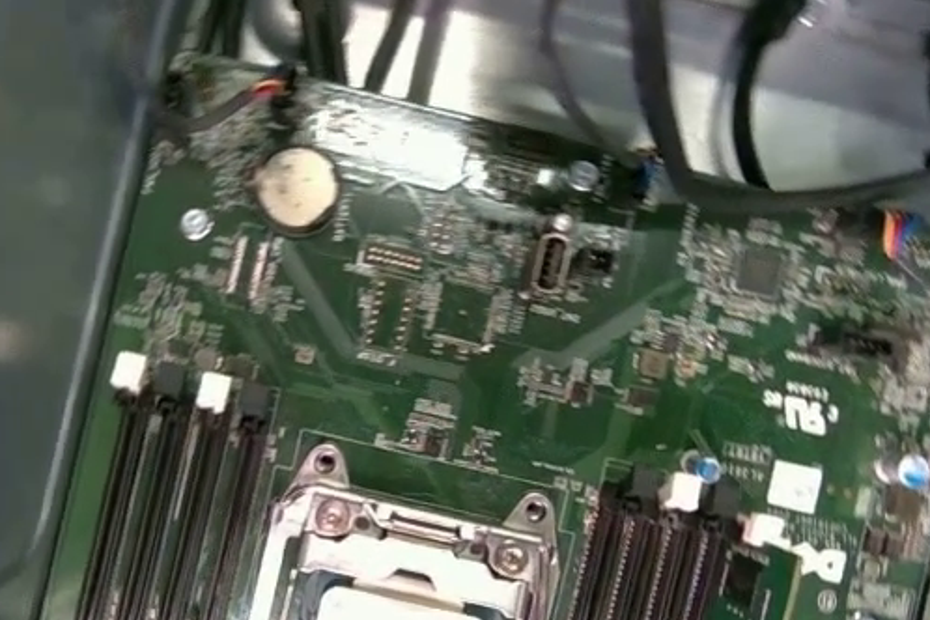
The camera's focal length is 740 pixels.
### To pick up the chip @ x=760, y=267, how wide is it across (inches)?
The width across the chip @ x=760, y=267 works out to 0.5 inches.

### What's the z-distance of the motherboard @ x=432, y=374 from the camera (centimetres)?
The camera sees the motherboard @ x=432, y=374 at a depth of 19.3 centimetres.

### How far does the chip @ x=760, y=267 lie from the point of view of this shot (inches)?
The camera sees the chip @ x=760, y=267 at a depth of 7.7 inches.

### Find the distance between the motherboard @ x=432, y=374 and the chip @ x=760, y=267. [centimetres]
The estimated distance from the chip @ x=760, y=267 to the motherboard @ x=432, y=374 is 9.2 centimetres.

